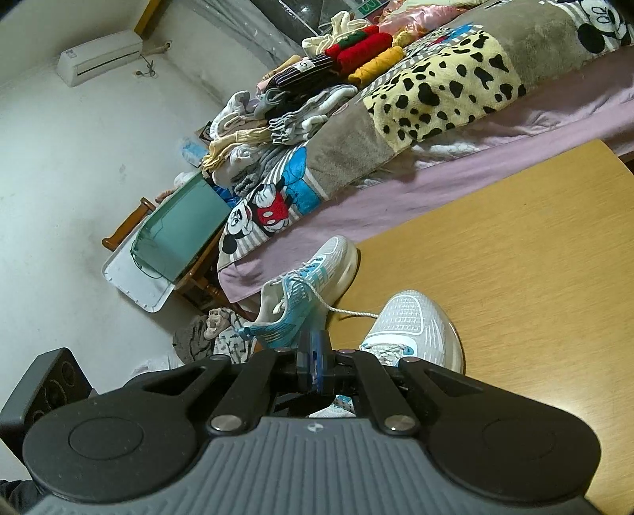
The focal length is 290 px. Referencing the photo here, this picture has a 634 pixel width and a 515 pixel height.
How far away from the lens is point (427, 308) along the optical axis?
0.291m

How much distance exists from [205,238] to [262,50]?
1.745 m

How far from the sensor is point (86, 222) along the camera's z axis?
1.351 meters

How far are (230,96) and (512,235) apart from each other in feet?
9.125

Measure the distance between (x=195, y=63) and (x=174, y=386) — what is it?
3081 mm

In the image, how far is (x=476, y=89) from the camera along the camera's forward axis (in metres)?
0.375

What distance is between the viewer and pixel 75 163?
4.438ft

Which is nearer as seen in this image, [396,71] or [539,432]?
[539,432]

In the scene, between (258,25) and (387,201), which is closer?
(387,201)

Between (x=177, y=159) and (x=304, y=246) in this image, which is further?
(x=177, y=159)

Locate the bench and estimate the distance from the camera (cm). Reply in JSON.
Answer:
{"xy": [534, 258], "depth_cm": 27.1}

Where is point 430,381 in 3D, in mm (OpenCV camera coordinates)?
(33, 32, 74)

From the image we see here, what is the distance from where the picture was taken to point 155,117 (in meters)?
1.880

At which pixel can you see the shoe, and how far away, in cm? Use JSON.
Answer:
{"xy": [416, 329], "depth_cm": 27.5}

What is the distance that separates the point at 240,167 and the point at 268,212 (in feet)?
0.516

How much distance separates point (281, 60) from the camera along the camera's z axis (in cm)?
193.0

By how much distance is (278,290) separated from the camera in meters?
0.503

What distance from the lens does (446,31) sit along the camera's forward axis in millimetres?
549

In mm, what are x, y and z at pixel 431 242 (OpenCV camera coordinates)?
(184, -40, 431)
